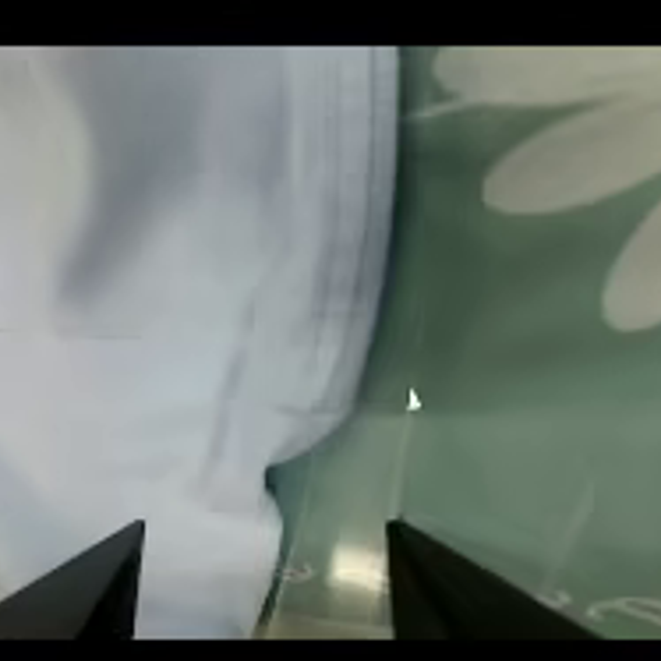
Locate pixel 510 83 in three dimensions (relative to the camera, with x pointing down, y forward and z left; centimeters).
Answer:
(-3.9, 13.6, -2.9)

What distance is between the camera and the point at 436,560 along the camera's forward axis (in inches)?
6.61

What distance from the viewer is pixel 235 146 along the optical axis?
16.4 cm

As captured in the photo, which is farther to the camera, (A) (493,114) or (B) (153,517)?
(B) (153,517)

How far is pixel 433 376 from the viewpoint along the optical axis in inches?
7.03

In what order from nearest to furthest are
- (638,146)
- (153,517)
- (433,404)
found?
(638,146) → (433,404) → (153,517)

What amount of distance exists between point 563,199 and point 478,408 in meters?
0.05

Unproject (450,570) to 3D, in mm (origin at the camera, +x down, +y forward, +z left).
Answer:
(48, 162, -24)

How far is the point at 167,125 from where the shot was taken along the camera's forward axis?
0.552 ft

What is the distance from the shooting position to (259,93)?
155 mm

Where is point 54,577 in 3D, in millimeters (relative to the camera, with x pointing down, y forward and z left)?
(47, 149, 53)

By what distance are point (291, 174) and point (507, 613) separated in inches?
3.58

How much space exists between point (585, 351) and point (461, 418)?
0.03 meters

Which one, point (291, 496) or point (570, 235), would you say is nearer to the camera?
point (570, 235)

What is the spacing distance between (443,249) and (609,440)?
5.2 cm

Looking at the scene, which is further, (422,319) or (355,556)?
(355,556)

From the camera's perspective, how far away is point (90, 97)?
173 mm

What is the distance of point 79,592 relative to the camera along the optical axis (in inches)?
5.63

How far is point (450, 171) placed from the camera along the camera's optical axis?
0.15 m

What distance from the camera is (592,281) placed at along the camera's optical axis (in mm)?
150

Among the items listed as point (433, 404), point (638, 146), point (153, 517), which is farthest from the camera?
point (153, 517)

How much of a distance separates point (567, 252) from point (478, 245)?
0.052 ft

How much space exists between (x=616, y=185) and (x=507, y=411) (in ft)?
0.18
